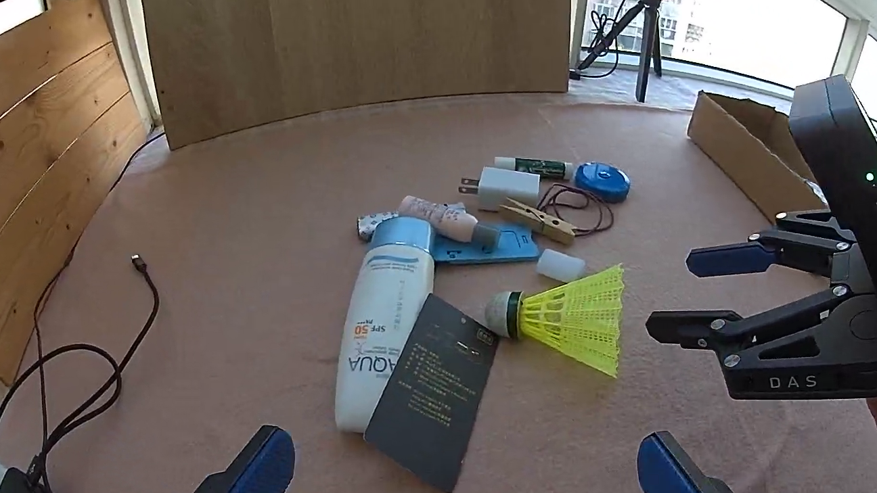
In 'from the camera, the black card at pixel column 421, row 425 is on the ___ of the yellow shuttlecock', which option is correct, left or right?
(A) left (B) right
A
Printed on a clear overhead transparency and flipped over, which side of the black card at pixel column 421, row 425 would the yellow shuttlecock show up on, right or left?
(A) left (B) right
A
